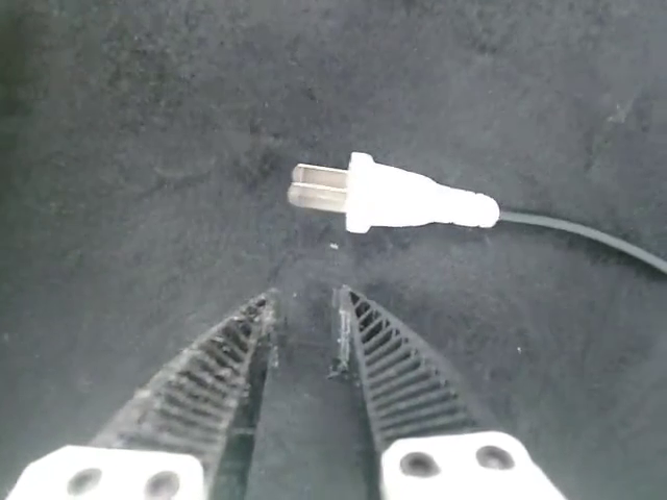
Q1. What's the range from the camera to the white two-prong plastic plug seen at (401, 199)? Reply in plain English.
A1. The estimated depth of the white two-prong plastic plug seen at (401, 199) from the camera is 5 in.

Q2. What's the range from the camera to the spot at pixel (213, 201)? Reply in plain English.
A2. The estimated depth of the spot at pixel (213, 201) from the camera is 5 in.

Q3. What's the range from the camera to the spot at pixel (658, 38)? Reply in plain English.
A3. The estimated depth of the spot at pixel (658, 38) from the camera is 5 in.

